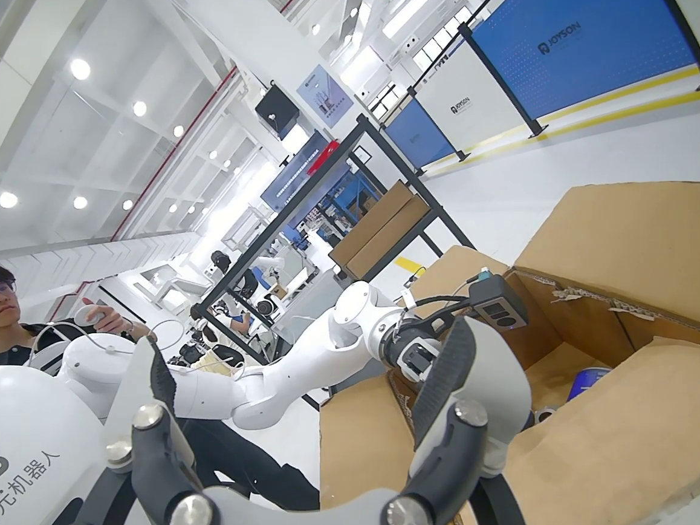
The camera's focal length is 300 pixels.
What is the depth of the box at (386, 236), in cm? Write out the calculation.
Physical size ≈ 30.5 cm
Edges: (350, 273), (423, 200)
Size in the image = sqrt((423 - 350)^2 + (273 - 200)^2) = 103 px
Depth = focal length * physical size / size in the image = 300 * 30.5 / 103 = 88.8 cm
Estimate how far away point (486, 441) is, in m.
0.078
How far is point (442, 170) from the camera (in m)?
3.110
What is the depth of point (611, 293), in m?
0.258
